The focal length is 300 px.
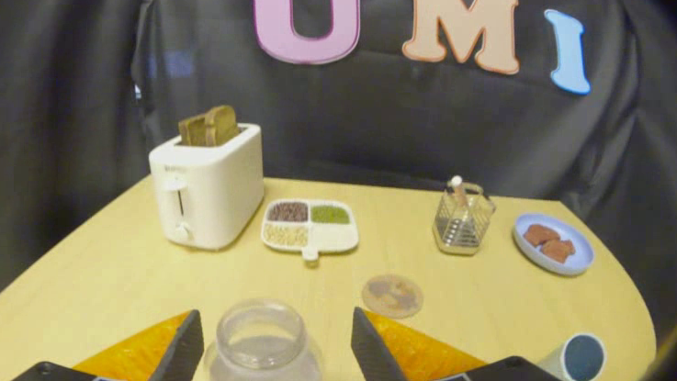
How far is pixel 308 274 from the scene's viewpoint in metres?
0.388

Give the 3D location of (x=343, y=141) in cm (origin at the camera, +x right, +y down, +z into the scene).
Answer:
(1.4, -14.0, 75.0)

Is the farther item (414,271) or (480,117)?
(480,117)

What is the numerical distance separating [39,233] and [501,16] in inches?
51.16

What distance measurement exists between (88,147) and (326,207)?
0.591m

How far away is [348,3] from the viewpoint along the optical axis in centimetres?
57.9

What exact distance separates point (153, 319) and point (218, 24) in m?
0.734

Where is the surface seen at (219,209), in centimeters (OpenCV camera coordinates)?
(-16.3, 3.0, 39.0)

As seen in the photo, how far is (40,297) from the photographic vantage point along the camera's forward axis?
0.786ft

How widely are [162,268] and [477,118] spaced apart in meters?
0.782

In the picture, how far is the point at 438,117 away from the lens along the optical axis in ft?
2.337

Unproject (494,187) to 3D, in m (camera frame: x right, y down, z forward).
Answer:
(0.454, -0.012, 0.790)

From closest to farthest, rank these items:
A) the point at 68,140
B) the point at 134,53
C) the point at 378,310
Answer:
1. the point at 378,310
2. the point at 68,140
3. the point at 134,53

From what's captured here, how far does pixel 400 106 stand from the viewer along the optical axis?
704mm

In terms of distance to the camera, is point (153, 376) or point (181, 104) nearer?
point (153, 376)

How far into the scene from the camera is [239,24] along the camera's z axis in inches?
23.63

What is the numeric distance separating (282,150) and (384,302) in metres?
0.539

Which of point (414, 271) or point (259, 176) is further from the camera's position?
point (259, 176)

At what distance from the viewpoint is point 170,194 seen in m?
0.367

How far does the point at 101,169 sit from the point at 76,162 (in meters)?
0.079

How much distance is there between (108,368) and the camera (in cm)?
6.3

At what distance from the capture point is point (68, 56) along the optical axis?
0.397 meters

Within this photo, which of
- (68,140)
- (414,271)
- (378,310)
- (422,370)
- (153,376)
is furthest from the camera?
(68,140)
